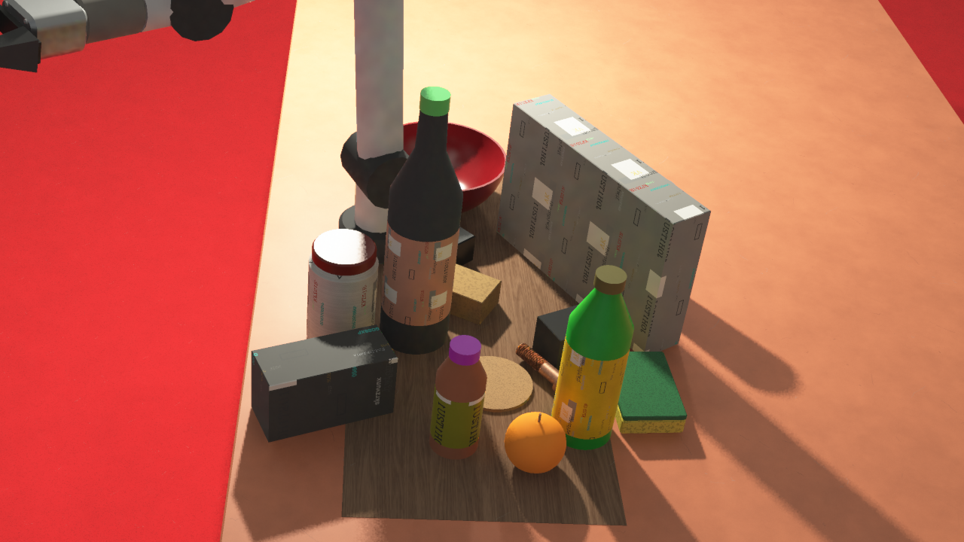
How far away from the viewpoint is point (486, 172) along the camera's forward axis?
169.7 cm

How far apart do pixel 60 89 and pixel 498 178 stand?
72.34 inches

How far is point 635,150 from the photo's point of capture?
6.036 ft

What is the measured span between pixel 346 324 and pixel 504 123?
57.1cm

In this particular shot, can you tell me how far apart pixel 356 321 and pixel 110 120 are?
1834 mm

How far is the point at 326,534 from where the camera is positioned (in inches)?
47.74

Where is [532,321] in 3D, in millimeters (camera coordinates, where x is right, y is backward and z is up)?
(57, -1502, -57)

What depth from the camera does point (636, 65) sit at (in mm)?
2054

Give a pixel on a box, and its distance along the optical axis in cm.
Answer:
(599, 217), 146.0 cm

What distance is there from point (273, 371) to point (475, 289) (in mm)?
297

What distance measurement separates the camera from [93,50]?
329.0cm

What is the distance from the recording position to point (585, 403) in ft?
4.274

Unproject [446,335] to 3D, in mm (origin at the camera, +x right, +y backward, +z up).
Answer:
(-39, -1451, -71)

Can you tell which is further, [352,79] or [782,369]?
[352,79]

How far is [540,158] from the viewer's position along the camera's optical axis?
4.988 feet

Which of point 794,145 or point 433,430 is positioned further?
point 794,145

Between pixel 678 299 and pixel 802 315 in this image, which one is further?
pixel 802 315

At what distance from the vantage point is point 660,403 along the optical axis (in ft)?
4.501
